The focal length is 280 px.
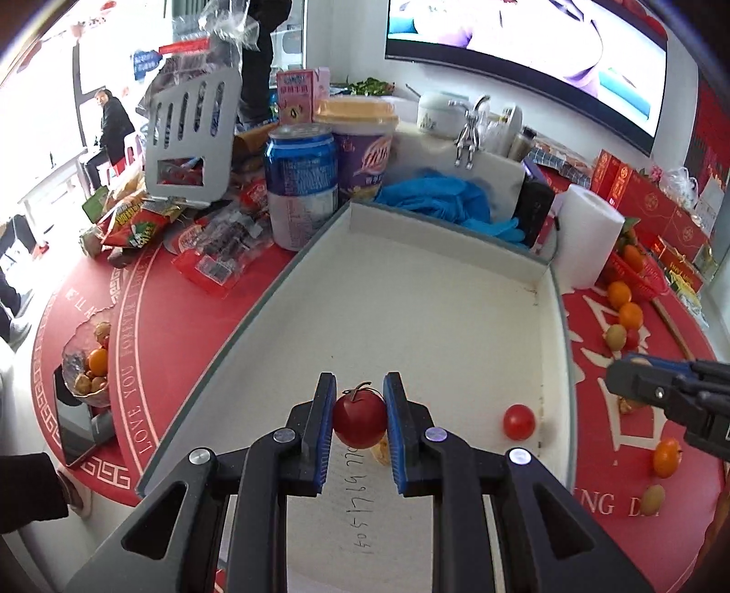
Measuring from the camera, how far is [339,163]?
0.757 feet

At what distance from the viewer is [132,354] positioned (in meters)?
0.17

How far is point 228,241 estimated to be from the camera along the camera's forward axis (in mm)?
235

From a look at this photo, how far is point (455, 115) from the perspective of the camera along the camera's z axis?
21.2 cm

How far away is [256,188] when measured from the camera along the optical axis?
0.27 metres

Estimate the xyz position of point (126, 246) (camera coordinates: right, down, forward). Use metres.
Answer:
(-0.264, -0.074, 0.232)

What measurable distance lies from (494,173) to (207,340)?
12.08 inches

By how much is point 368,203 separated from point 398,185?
0.133 ft

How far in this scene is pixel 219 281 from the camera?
0.22 m

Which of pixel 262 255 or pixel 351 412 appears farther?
pixel 262 255

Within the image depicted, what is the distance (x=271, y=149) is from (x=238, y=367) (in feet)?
0.53

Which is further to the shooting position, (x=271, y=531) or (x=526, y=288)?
(x=526, y=288)

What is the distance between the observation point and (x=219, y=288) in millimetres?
218

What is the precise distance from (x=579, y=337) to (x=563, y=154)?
1.53m

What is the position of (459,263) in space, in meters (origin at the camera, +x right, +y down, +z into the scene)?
(0.097, -0.045, 0.252)

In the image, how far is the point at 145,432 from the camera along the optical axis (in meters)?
0.14

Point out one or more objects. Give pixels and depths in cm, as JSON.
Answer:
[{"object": "white tray", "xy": [409, 282], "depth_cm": 23.2}, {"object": "purple cup", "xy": [361, 150], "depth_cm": 22.0}, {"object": "red cherry tomato", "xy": [359, 419], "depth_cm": 10.1}, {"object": "blue can", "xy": [301, 186], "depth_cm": 20.3}]

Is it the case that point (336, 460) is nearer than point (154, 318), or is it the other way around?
point (336, 460)
